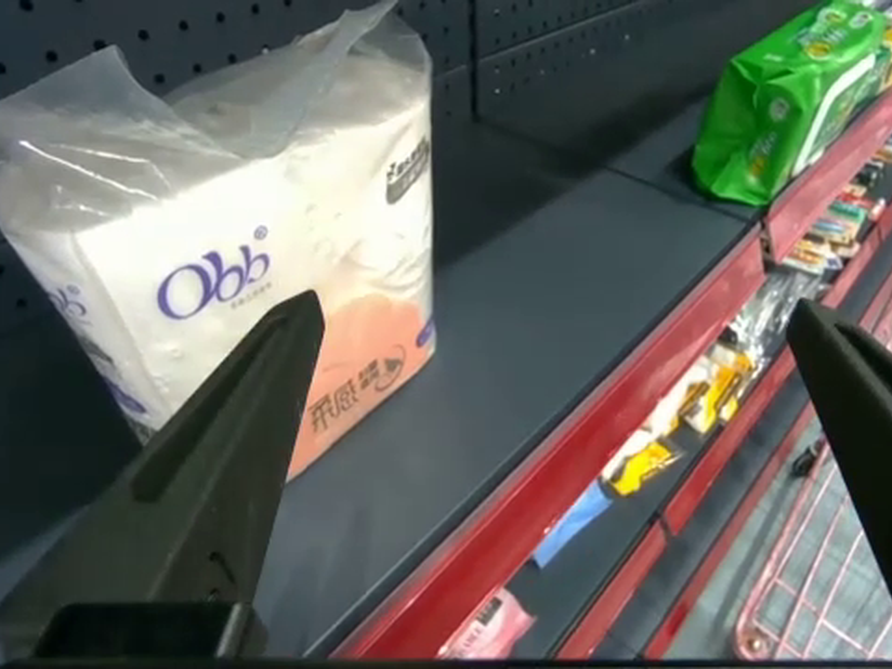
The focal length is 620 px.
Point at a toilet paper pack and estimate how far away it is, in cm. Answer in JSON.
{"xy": [235, 242], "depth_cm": 21.3}
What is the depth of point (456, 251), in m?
0.459
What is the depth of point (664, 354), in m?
0.403
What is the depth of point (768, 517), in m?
1.285
